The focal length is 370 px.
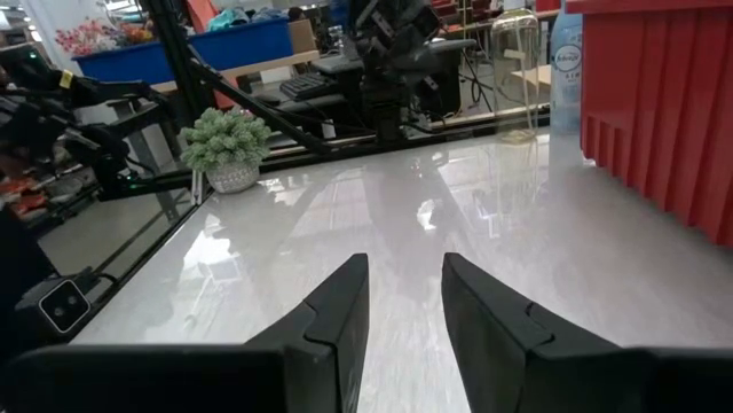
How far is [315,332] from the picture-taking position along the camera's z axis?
62 mm

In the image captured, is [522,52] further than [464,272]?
Yes

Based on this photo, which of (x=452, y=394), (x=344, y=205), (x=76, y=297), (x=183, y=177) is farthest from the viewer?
(x=183, y=177)

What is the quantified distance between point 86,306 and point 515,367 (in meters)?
0.515

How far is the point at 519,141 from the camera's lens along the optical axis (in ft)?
2.298

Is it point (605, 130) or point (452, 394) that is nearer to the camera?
point (452, 394)

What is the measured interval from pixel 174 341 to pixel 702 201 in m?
0.521

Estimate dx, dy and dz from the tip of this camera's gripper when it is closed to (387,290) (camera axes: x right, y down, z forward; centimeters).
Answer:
(0.9, 6.7, 28.1)

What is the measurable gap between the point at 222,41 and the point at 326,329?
2.782m

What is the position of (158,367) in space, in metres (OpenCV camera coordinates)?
(-0.021, 0.016, 0.036)

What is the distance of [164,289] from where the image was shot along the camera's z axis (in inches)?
18.39

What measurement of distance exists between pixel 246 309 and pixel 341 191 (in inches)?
11.64

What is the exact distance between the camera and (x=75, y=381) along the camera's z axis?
37 millimetres

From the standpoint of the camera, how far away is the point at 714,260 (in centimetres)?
33.6

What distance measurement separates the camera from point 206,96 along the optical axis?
77.8 centimetres

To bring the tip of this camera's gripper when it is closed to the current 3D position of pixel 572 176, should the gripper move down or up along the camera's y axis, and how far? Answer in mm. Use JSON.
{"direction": "up", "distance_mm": 66}

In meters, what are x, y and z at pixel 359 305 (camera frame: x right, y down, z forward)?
(-0.002, 0.021, 0.081)

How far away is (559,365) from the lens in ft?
0.163

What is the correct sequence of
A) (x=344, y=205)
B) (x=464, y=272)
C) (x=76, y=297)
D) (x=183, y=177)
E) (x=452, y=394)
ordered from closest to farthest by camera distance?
(x=464, y=272) < (x=452, y=394) < (x=76, y=297) < (x=344, y=205) < (x=183, y=177)

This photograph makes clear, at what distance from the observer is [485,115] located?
31.10 inches

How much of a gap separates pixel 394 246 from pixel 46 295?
0.384 metres

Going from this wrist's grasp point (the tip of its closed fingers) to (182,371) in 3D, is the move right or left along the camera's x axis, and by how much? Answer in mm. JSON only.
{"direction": "left", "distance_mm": 29}

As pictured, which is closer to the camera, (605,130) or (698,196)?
(698,196)

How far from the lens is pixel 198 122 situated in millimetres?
686

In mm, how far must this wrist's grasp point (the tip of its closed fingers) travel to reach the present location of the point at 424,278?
293

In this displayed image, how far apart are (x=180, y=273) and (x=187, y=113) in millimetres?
423

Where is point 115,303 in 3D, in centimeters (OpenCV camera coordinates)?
(-31.5, 11.7, 45.7)
